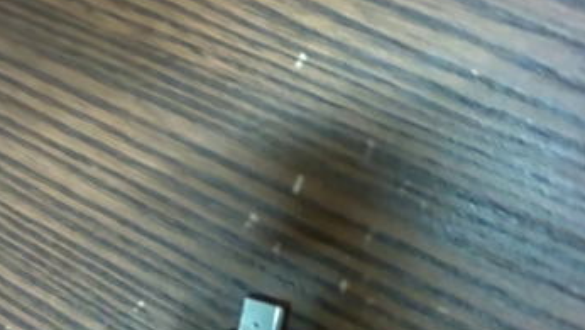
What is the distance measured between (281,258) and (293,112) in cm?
2.7

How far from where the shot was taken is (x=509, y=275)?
0.096 meters

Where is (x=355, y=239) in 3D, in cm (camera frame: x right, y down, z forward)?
(1.1, 1.3, 10.0)

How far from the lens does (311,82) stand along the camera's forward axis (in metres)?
0.104

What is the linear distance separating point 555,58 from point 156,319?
0.279 feet

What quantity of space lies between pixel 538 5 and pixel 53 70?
0.303 feet

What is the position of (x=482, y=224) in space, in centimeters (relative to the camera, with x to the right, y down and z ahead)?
(3.2, 1.0, 9.8)

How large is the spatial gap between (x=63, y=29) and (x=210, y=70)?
0.033 metres

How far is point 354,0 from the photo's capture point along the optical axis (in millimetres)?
105

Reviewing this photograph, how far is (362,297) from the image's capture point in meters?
0.098

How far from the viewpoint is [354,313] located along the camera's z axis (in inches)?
3.87

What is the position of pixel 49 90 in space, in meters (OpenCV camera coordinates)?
(-0.050, -0.015, 0.110)

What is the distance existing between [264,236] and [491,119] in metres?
0.045

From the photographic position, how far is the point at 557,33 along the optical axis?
100 mm

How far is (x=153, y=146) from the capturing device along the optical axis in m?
0.106

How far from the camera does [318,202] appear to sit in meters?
0.101

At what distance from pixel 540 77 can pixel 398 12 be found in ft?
0.087

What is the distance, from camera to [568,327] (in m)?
0.094
